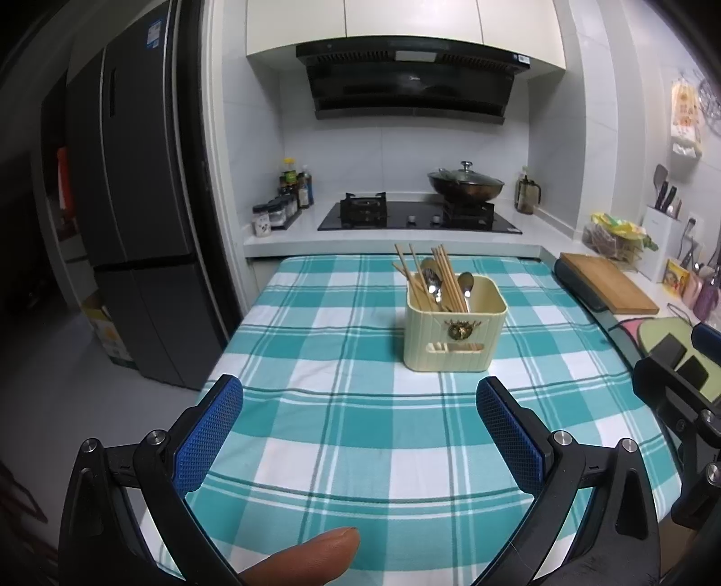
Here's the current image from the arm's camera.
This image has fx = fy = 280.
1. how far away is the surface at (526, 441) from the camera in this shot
Roughly 6.6 centimetres.
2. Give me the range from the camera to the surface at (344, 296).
About 68.3 centimetres from the camera.
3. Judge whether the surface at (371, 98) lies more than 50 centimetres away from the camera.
Yes.
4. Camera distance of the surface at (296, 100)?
108.8 centimetres, roughly.
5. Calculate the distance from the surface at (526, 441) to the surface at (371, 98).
That's roughly 129.8 centimetres.
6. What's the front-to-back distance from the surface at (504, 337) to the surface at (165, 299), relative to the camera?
by 45.9 centimetres
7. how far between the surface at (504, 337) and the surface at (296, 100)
The distance is about 134.0 centimetres.
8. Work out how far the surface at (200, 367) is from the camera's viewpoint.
I'd say 116.8 centimetres.
